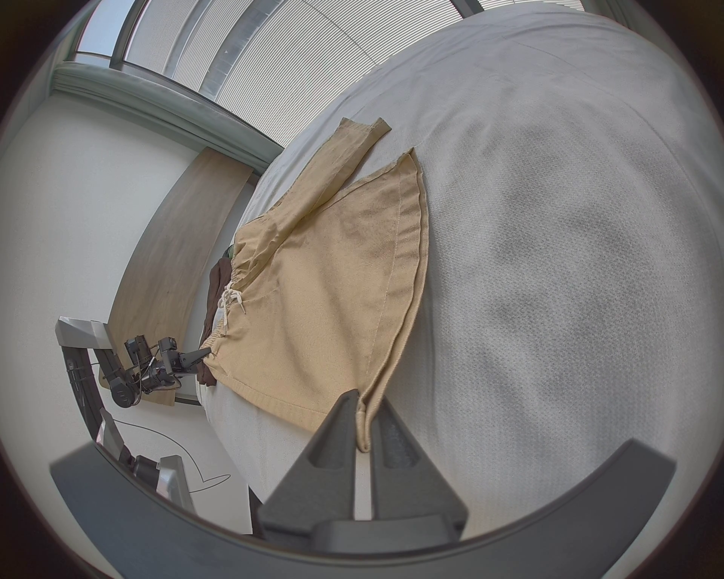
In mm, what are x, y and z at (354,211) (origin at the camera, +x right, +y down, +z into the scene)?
(-7, -83, 200)

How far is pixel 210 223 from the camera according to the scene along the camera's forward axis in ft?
2.99

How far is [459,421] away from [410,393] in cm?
3.5

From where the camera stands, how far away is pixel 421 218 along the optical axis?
140 mm

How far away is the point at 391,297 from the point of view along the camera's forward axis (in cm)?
13.1

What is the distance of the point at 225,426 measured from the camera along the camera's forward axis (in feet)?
1.06

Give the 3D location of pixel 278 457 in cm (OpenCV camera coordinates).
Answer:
(-10.0, 20.1, 17.9)

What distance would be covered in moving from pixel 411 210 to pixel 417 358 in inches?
4.34

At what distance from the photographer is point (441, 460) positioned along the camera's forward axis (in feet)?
0.28

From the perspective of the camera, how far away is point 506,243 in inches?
3.88

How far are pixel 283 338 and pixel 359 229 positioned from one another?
145 mm

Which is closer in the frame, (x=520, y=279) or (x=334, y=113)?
(x=520, y=279)

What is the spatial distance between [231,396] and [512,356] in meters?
0.47

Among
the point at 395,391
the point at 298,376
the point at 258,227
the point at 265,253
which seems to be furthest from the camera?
the point at 258,227

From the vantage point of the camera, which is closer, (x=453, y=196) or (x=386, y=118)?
(x=453, y=196)

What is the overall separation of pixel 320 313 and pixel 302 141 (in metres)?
0.87

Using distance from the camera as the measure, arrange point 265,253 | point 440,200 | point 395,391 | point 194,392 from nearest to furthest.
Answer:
point 395,391, point 440,200, point 265,253, point 194,392

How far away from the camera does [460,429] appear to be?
85mm

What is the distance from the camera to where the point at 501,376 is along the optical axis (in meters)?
0.08

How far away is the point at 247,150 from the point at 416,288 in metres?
1.48

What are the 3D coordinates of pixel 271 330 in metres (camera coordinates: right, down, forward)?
(-0.116, 0.052, 0.238)

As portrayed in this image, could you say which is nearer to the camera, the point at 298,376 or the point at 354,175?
the point at 298,376

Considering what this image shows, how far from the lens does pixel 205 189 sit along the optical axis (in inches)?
35.49
